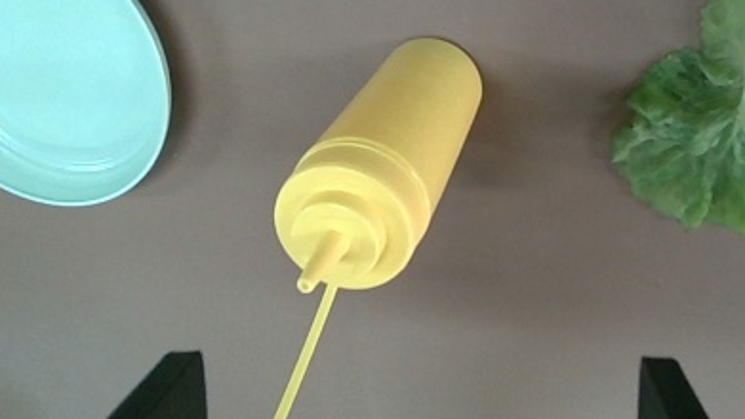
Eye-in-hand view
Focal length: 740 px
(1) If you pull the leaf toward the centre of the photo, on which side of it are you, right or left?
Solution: left
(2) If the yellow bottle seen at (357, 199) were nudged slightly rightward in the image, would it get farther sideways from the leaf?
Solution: no
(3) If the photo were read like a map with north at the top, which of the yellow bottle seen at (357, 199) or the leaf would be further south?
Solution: the yellow bottle
